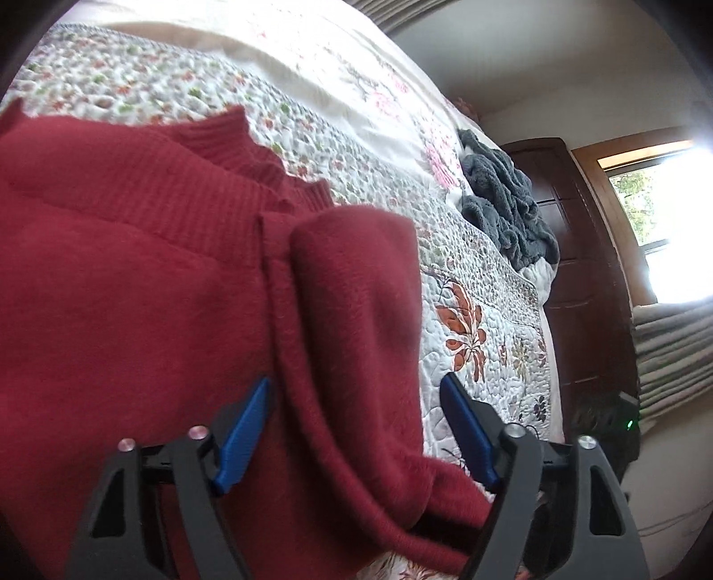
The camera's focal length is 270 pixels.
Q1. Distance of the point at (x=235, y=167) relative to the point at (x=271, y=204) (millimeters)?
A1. Looks like 42 mm.

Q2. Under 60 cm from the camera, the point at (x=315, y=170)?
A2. Yes

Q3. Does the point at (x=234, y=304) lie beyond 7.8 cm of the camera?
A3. Yes

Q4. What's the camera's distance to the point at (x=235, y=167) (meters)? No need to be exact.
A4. 0.16 m or so.

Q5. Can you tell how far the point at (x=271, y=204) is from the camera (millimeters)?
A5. The camera is 167 mm from the point at (x=271, y=204).

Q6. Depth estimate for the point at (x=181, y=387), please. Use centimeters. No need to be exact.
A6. Close to 10 cm.

